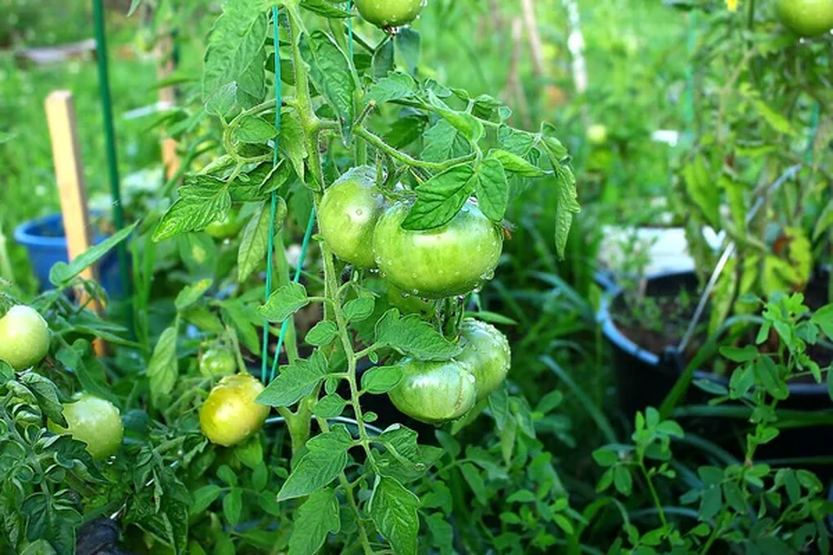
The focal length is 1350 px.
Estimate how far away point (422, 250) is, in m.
0.874
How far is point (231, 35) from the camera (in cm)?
88.2
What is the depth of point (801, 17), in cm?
125.6
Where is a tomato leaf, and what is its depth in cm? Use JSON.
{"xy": [331, 75], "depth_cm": 90.8}
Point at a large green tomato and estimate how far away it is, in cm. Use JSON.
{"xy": [438, 253], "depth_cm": 87.4}
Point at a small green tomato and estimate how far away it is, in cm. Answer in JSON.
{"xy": [435, 390], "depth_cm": 93.0}
